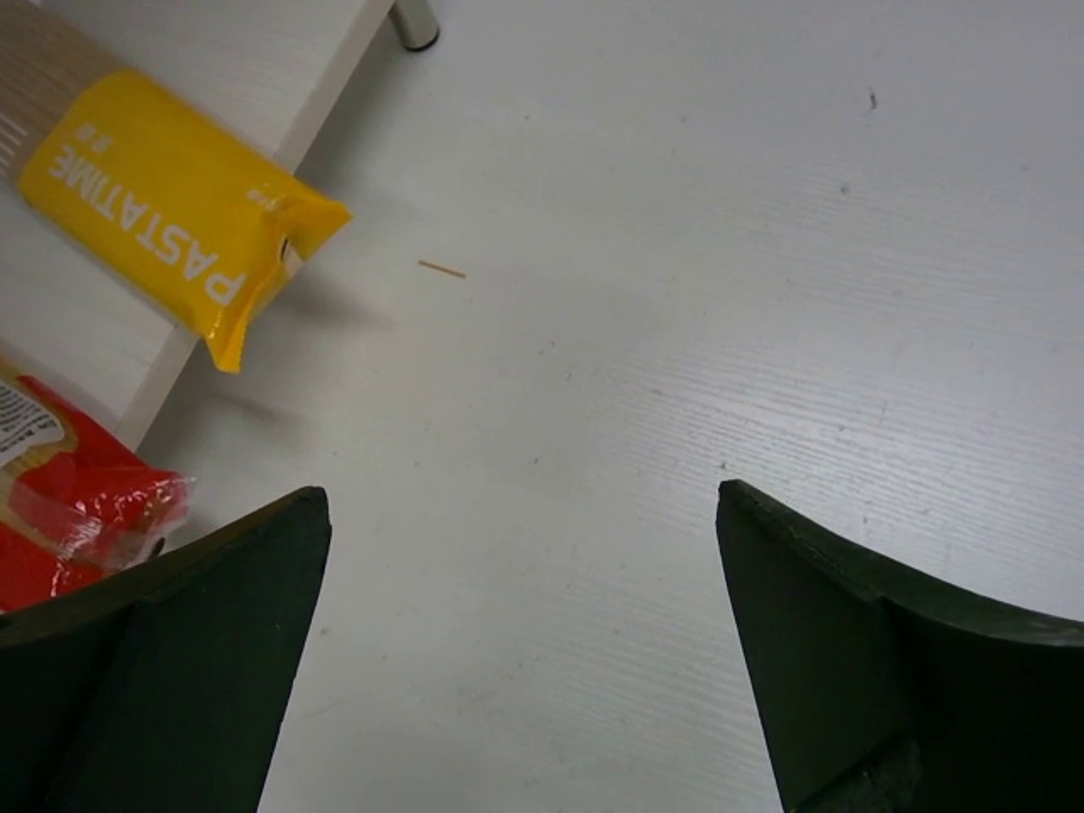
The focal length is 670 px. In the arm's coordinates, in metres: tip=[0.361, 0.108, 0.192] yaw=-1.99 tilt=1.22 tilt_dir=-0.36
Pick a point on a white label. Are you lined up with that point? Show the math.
White label: pixel (27, 424)
Going straight down, the gripper lands at: (601, 574)
Gap right in the image ≈ -0.216 m
Gap up in the image ≈ 0.053 m
Image right, in the arm's axes = (cos(yaw), sin(yaw)) = (cos(-1.99), sin(-1.99)) = (-0.407, -0.913)
Image up, in the arm's axes = (-sin(yaw), cos(yaw)) = (0.913, -0.407)
Move = gap right × image right + gap up × image up = -0.216 × (-0.407, -0.913) + 0.053 × (0.913, -0.407) = (0.136, 0.176) m
Goal = tip + move = (0.361, 0.108) + (0.136, 0.176) = (0.497, 0.284) m
Distance to move = √(0.136² + 0.176²) = 0.222 m
Lined up (within 0.02 m)? 0.222 ≥ 0.02, so no
